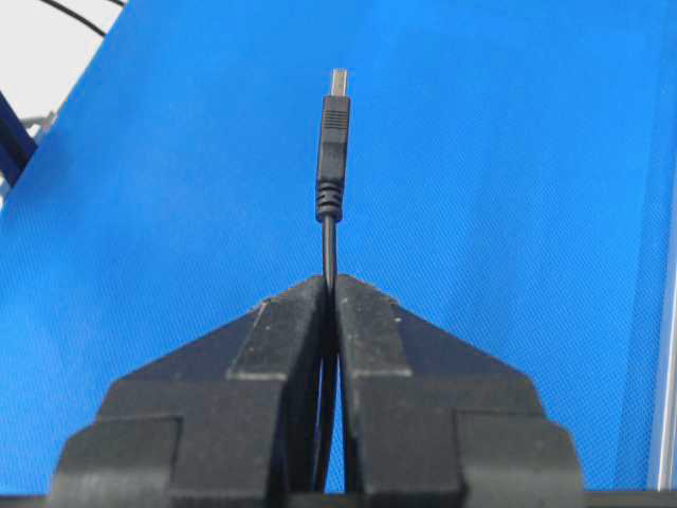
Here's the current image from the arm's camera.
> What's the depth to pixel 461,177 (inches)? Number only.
10.6
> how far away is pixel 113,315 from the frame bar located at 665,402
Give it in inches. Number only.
7.5
